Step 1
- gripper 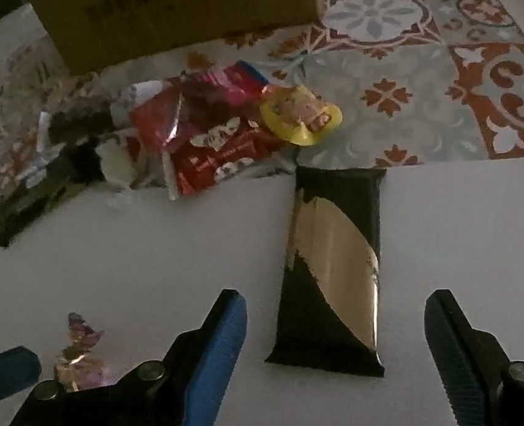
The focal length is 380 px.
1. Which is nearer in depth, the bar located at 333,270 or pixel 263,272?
the bar located at 333,270
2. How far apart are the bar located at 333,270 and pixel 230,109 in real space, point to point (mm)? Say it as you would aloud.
one hundred two millimetres
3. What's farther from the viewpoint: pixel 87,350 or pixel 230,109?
pixel 230,109
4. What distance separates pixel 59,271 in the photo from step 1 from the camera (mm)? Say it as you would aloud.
one hundred eighty-eight millimetres
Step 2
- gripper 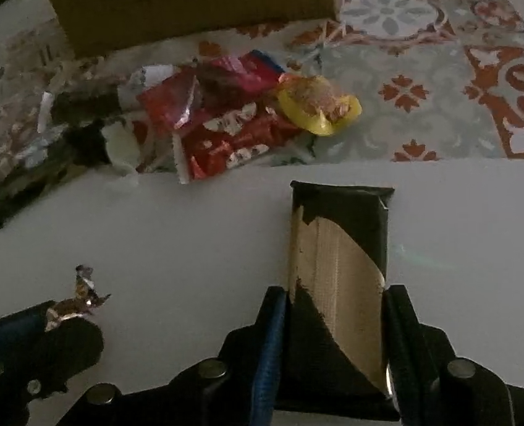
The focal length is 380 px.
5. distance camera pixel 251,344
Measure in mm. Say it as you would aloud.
ninety millimetres
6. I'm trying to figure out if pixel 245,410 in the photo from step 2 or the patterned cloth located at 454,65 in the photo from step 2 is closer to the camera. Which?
pixel 245,410 in the photo from step 2
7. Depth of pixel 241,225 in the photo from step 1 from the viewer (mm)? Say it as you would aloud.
one hundred seventy-two millimetres
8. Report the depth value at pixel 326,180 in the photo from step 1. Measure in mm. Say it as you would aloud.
one hundred fifty-seven millimetres
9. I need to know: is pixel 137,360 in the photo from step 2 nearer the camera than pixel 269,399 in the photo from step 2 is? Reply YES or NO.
NO
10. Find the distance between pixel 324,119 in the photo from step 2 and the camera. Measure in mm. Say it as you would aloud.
one hundred sixty-seven millimetres
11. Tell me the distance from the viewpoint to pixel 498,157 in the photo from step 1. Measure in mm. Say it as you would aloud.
one hundred fifty-two millimetres
